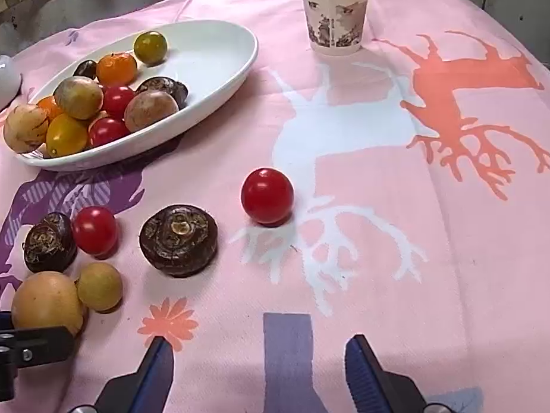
the dark brown fruit at 178,239 width (real) (centimeters) ... 4
line length the plate at 211,56 to the red cherry tomato at 267,190 (centimeters) ... 23
the dark brown fruit at 178,239 compared to the plate, nearer ... dark brown fruit
the red cherry tomato at 267,190 width, estimated (centimeters) ... 3
